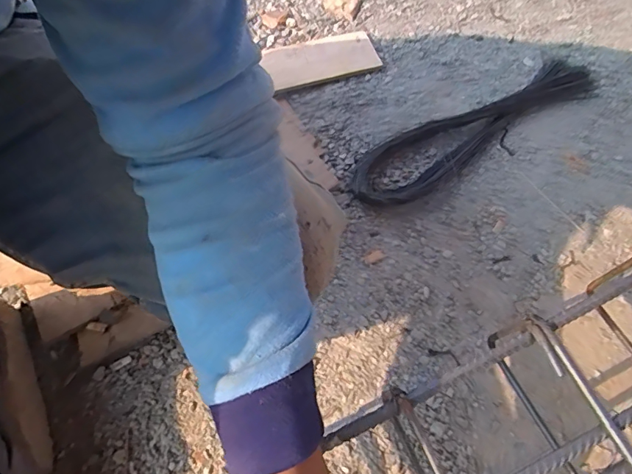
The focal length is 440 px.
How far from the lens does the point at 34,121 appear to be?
30.9 centimetres

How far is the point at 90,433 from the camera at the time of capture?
0.490 meters

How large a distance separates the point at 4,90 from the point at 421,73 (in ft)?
1.929

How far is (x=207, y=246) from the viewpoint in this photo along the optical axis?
229mm

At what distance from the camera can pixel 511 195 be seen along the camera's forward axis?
615 millimetres

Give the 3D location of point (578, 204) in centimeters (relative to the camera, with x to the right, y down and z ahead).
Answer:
(36.6, -4.5, 60.8)

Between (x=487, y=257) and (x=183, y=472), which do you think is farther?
(x=487, y=257)

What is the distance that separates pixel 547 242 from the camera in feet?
1.924

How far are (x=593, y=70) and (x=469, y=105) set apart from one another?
0.210 meters

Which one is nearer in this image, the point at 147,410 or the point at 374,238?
the point at 147,410

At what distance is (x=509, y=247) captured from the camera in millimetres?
582

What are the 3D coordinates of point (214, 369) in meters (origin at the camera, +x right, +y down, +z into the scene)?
(-0.054, 0.070, 0.231)

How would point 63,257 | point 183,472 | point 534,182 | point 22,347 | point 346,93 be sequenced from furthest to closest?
1. point 346,93
2. point 534,182
3. point 22,347
4. point 183,472
5. point 63,257

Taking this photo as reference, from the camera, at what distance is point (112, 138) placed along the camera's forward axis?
9.02 inches

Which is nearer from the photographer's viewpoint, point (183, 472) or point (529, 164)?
point (183, 472)

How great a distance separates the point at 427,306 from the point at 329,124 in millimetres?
307

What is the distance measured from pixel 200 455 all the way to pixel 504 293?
0.412 m

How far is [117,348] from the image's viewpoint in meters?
0.537

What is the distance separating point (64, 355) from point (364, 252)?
40.3cm

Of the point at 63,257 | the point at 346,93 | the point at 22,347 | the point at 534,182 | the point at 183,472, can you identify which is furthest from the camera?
the point at 346,93

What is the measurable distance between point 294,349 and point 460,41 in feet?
2.235

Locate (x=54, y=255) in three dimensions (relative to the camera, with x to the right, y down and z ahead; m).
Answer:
(-0.183, 0.013, 0.306)

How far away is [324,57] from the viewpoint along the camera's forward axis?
2.362 feet
